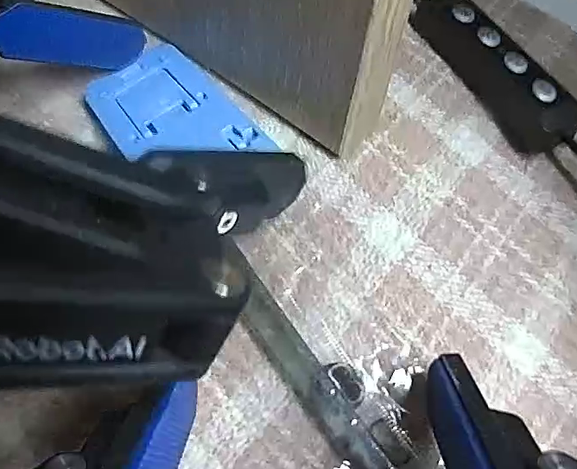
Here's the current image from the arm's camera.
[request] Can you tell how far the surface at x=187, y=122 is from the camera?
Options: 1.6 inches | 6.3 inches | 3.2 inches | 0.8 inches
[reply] 6.3 inches
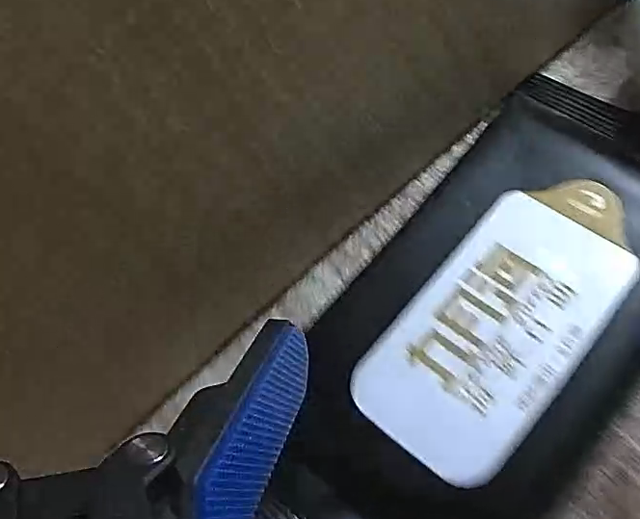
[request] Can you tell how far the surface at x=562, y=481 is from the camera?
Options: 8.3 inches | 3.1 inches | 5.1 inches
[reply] 5.1 inches
